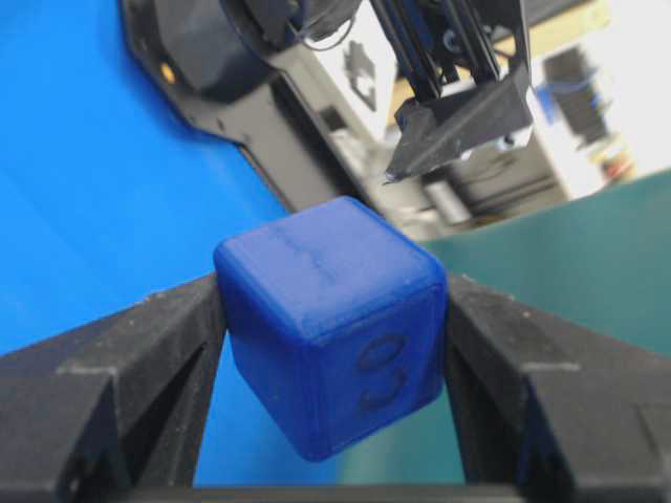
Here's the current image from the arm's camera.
please estimate depth for the block located at x=330, y=320
12.5 cm.
What distance is the spot at pixel x=646, y=471 from the camera at?
7.7 cm.
Estimate depth: the spot at pixel x=207, y=337.
13.9 cm.
the depth at the spot at pixel x=407, y=203?
244.2 cm.
Find the depth of the spot at pixel x=28, y=409.
8.0 cm.
